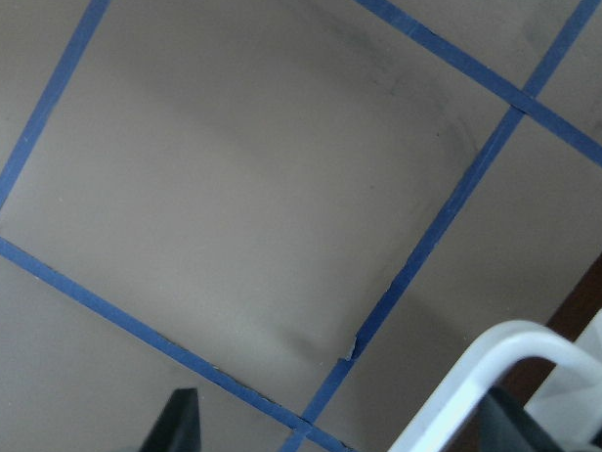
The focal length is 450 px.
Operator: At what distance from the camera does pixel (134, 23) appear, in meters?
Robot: Maybe 0.263 m.
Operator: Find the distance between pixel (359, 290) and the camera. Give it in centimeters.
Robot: Maybe 28.3 cm.
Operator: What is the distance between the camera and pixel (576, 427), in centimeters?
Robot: I'd estimate 16.7 cm.
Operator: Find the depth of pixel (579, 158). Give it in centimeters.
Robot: 27.0 cm or so.
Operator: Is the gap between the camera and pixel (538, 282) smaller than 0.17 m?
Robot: No
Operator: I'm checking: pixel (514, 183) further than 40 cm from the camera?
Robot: No
